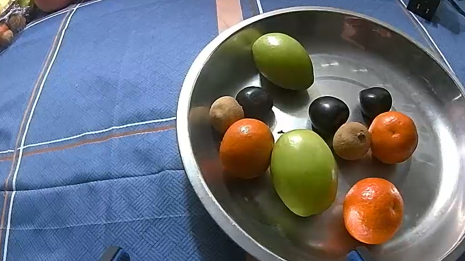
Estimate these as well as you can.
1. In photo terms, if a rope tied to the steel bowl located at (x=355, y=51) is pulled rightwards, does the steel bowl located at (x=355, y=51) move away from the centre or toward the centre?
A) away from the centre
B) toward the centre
A) away from the centre
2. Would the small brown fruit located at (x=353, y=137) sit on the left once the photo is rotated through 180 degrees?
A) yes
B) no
A) yes
